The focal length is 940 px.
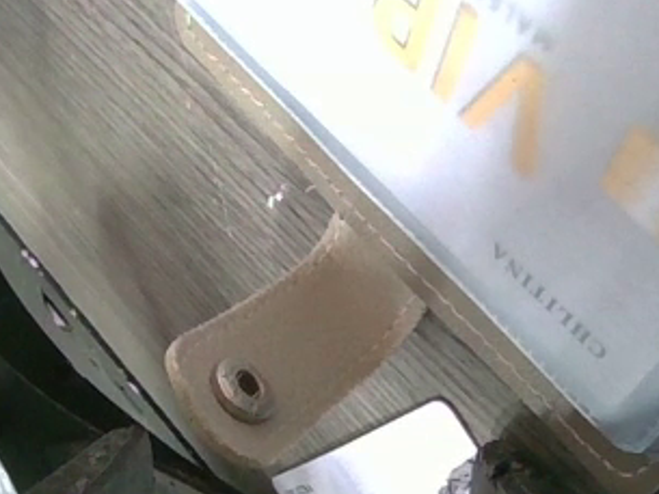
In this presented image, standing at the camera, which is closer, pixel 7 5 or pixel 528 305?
pixel 528 305

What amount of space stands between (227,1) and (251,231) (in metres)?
0.056

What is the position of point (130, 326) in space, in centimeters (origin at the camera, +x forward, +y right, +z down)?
(25.3, -5.4, 2.2)

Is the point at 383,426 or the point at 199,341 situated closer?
the point at 199,341

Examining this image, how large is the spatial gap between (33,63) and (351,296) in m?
0.119

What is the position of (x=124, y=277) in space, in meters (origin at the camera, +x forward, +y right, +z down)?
(0.240, -0.053, 0.008)

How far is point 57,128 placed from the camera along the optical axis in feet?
0.766

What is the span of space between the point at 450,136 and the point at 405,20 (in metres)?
0.014

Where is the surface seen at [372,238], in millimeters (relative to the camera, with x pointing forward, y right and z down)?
(142, 6, -1)

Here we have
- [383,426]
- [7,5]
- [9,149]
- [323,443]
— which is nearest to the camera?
[383,426]

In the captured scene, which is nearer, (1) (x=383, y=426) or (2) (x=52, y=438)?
(1) (x=383, y=426)

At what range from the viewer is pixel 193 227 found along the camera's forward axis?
0.198 m

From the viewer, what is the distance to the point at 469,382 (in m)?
0.145

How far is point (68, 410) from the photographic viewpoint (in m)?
0.225

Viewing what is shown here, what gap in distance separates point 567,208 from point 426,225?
0.024 m

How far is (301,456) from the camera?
204 millimetres

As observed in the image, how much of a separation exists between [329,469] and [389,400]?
0.123 ft

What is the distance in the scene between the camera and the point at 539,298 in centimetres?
10.8

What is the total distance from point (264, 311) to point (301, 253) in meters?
0.030

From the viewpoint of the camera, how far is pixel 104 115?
0.207 m

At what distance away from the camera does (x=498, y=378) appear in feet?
0.457

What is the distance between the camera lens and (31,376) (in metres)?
0.229

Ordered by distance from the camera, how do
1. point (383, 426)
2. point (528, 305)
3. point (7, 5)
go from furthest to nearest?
point (7, 5), point (383, 426), point (528, 305)
